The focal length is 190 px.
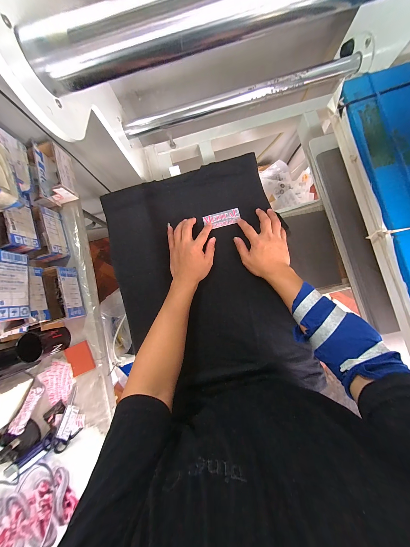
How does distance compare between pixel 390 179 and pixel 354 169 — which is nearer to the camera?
pixel 390 179

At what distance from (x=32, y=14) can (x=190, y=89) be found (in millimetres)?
465

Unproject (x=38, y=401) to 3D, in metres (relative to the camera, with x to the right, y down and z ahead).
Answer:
(-0.525, 0.405, 0.598)

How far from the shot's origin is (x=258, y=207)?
0.458 meters

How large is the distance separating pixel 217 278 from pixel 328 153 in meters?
0.400

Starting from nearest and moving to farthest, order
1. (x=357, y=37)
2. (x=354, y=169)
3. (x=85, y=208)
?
(x=354, y=169) < (x=357, y=37) < (x=85, y=208)

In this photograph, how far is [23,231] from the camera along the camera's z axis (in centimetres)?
51.7

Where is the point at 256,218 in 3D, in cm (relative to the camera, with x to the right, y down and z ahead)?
(12.4, -13.2, 45.2)

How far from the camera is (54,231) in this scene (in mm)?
591

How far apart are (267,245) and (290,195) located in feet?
2.516

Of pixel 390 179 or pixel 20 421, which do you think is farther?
pixel 20 421

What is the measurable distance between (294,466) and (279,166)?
1.153m

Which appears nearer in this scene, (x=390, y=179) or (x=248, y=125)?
(x=390, y=179)

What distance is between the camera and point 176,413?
1.276 feet

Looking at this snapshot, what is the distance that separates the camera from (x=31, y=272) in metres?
0.505

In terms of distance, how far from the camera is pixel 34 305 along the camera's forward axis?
1.629ft

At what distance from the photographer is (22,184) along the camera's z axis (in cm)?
52.8

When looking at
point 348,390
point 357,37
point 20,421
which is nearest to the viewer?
point 348,390

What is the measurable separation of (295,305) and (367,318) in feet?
0.747

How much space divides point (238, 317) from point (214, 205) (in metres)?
0.285

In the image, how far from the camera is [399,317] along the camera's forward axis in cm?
35.4

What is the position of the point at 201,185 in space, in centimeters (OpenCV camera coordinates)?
(-0.9, -22.5, 48.5)

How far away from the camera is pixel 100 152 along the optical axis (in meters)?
0.730
